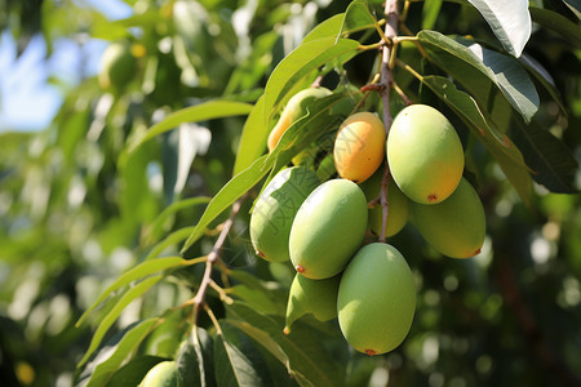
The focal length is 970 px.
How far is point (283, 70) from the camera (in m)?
0.992
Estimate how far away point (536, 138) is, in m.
1.109
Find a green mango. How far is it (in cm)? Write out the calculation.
Position in the image: (376, 299)
Edges: (372, 354), (381, 243)
Size in the image = sqrt((381 - 372)**2 + (354 - 243)**2) = 111 px
True size ~ 9.9 cm
Depth = focal length * true size / size in the image = 970 * 9.9 / 111 = 86.5 cm
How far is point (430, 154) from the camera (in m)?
0.886
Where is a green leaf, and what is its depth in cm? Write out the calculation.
Position in the image: (484, 133)
Edges: (435, 76), (531, 194)
Size in the image = sqrt((531 - 435)**2 + (194 - 76)**2) = 152 px
True size ~ 15.2 cm
Depth = focal length * true size / size in the image = 970 * 15.2 / 152 = 97.0 cm
